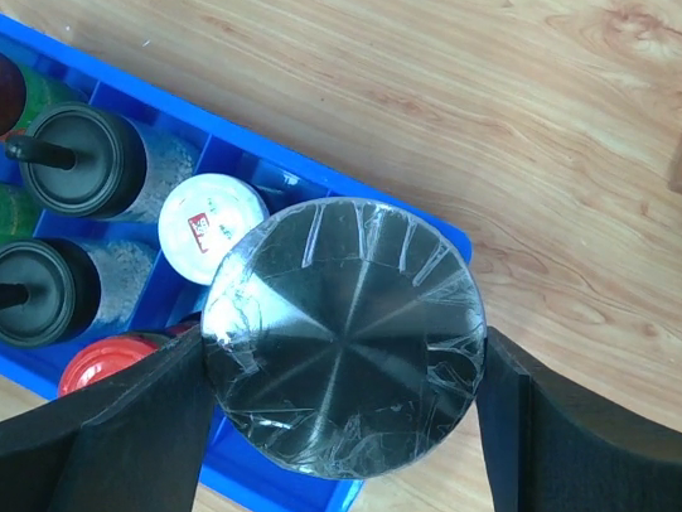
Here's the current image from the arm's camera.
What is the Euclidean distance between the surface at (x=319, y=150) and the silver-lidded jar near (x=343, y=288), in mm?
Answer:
They're about 279mm apart.
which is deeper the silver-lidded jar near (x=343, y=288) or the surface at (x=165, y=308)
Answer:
The surface at (x=165, y=308), it's more distant.
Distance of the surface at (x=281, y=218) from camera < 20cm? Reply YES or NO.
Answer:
YES.
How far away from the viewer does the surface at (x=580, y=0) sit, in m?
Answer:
The depth is 0.362m.
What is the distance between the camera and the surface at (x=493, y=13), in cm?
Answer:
About 37.1cm from the camera.
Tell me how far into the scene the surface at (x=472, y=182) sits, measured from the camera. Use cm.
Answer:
37.6cm or so.
